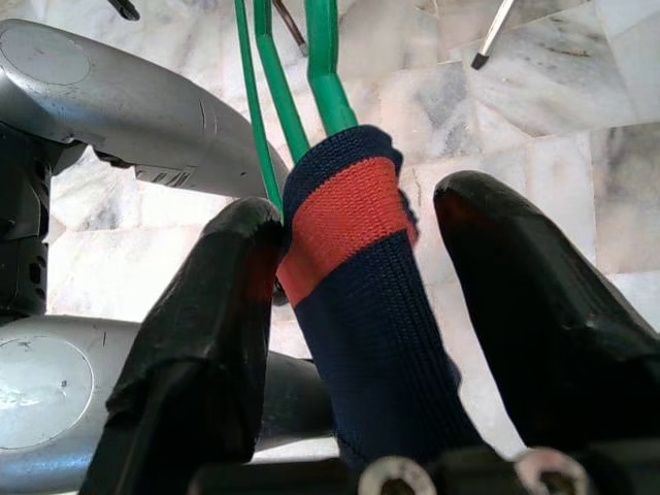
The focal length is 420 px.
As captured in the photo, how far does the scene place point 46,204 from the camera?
29.6 centimetres

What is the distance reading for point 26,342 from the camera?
22.4 cm

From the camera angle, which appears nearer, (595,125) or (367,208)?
(367,208)

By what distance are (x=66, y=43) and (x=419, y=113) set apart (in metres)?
0.789

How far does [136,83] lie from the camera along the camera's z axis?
0.317 m

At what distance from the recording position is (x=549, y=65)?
0.927m

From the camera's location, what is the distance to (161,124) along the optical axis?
13.13 inches

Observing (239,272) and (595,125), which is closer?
(239,272)

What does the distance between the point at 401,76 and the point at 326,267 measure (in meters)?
1.018

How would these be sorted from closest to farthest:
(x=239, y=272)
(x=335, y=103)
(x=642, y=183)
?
(x=239, y=272) → (x=335, y=103) → (x=642, y=183)

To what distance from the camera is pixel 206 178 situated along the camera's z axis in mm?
407

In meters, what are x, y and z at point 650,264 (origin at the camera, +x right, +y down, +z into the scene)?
(0.586, 0.041, 0.760)

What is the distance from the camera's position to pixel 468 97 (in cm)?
94.5

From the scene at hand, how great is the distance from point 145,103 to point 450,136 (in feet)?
2.420

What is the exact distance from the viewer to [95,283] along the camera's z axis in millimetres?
1005

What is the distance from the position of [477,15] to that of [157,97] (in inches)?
37.47

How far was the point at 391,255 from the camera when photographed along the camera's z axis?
0.077 m

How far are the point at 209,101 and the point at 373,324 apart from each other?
1.138 feet

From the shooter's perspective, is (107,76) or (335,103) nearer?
(335,103)

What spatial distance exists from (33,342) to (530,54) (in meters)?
1.065

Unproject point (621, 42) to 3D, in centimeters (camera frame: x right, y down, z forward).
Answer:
(63.5, -43.7, 90.8)

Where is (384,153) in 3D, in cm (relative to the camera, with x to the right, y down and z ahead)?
(1.1, -1.8, 8.5)

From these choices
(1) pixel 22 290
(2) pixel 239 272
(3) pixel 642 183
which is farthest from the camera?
(3) pixel 642 183
